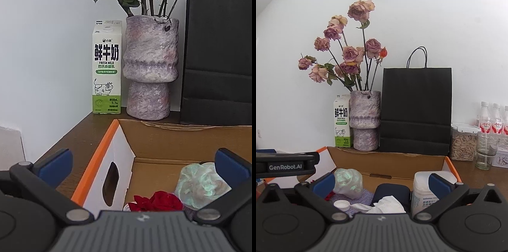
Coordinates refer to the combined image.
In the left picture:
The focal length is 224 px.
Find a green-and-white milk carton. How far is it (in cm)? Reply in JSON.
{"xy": [107, 68], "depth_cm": 53.0}
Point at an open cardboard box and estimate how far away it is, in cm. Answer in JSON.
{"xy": [205, 142], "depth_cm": 32.8}
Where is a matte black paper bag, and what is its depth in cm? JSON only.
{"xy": [237, 58], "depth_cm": 46.1}
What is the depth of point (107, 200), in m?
0.20
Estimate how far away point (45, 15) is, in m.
0.63
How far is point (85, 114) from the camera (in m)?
0.68
